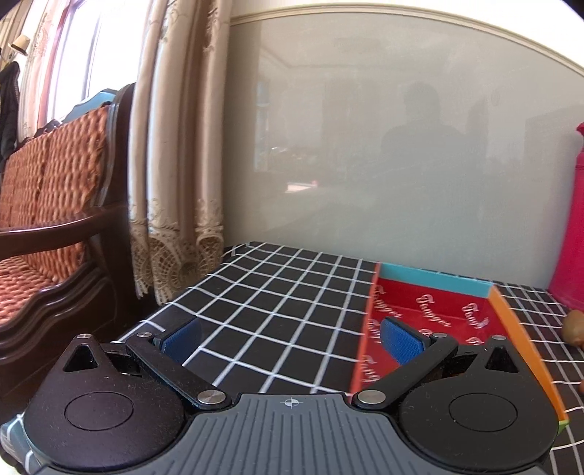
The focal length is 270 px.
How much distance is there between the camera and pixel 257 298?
34.5 cm

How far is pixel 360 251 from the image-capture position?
21.69 inches

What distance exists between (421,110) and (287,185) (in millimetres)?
317

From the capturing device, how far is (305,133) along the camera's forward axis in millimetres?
519

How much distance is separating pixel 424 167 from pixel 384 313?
0.309 meters

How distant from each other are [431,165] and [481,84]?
0.715 feet

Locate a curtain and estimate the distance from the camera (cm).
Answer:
[175,183], 50.4 cm

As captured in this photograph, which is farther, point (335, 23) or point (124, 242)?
point (124, 242)

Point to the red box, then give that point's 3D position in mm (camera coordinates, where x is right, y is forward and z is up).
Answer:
(434, 280), at (182, 314, -35)

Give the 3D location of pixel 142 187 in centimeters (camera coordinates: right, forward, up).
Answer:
(-30.0, 47.7, 13.0)

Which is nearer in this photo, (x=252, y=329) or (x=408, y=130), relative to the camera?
(x=252, y=329)

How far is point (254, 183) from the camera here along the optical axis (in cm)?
58.5

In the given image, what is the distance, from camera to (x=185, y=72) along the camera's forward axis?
0.441 metres

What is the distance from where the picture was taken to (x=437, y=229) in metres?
0.486

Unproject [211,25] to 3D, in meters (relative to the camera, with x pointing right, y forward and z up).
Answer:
(-0.170, 0.409, 0.477)

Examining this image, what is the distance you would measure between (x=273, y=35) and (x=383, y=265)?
541 mm

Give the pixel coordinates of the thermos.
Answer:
(573, 219)

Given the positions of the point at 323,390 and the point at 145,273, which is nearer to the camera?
the point at 323,390

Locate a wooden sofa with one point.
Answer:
(55, 219)

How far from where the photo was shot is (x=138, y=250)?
514 mm

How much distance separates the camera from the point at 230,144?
1.895ft

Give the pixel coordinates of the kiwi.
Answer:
[575, 327]
